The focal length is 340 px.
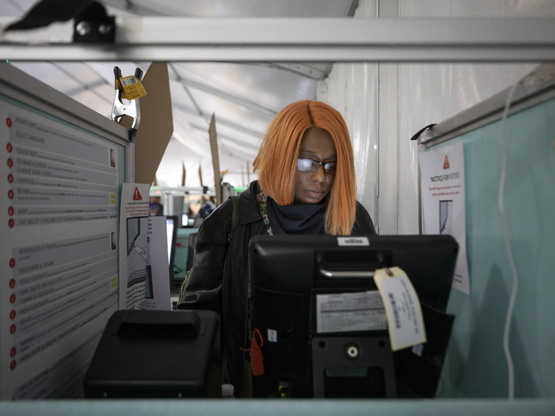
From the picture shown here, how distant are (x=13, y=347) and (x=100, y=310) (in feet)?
0.86

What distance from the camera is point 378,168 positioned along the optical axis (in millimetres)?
2037

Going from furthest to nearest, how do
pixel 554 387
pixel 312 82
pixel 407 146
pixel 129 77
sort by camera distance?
1. pixel 312 82
2. pixel 407 146
3. pixel 129 77
4. pixel 554 387

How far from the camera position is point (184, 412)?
0.37m

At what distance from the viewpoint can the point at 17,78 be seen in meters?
0.51

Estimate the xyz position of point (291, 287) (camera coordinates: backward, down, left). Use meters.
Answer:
(-0.57, 0.13, -0.02)

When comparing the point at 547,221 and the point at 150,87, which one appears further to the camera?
the point at 150,87

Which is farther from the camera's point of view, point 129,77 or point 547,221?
point 129,77

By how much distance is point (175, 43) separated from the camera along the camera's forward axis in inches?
16.3

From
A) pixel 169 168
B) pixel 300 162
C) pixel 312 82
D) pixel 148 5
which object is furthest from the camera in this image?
pixel 169 168

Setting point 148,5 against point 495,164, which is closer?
point 495,164

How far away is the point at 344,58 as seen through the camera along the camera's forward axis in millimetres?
429

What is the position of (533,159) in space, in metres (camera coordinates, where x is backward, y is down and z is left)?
(-0.51, -0.07, -0.39)

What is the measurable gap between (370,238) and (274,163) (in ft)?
2.31

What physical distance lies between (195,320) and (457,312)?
556 millimetres

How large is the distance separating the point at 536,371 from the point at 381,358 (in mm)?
225

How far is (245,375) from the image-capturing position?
106 cm

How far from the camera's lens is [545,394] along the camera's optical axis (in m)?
0.50

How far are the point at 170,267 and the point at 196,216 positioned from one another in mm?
1495

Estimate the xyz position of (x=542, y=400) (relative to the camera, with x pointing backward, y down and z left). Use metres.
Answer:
(-0.38, 0.21, -0.30)

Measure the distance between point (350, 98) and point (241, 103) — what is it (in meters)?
2.56

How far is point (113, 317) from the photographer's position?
625 millimetres

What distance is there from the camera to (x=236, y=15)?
278cm
